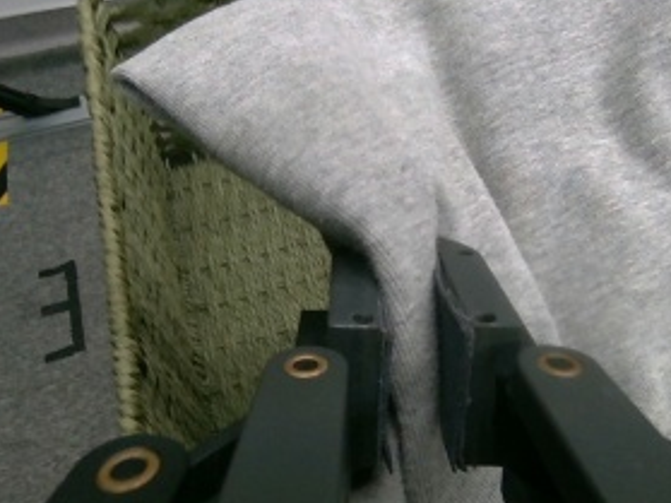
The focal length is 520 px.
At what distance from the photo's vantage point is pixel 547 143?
0.131 metres

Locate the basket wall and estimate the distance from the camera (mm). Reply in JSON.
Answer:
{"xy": [198, 263], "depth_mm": 300}

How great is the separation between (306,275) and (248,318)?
0.130 ft

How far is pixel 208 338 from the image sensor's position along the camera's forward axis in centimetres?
27.6

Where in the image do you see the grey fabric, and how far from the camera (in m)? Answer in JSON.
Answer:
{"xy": [583, 167], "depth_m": 0.134}

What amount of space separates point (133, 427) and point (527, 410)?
0.106 m

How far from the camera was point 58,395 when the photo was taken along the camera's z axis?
2.922 ft

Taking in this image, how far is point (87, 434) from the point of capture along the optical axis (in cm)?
86.1

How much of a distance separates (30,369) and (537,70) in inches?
39.60

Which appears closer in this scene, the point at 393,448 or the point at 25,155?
the point at 393,448

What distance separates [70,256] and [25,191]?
210mm

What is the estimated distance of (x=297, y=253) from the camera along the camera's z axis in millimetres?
302

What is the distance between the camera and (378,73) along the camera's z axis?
10.0 cm

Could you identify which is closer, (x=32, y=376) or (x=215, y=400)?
(x=215, y=400)

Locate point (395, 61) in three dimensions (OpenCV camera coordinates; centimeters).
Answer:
(1.2, -3.9, 10.7)

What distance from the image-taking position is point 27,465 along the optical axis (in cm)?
83.6

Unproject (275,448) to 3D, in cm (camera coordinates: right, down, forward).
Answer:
(-0.6, 2.1, 5.6)

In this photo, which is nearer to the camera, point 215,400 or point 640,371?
point 640,371

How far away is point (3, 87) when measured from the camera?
1.153 metres
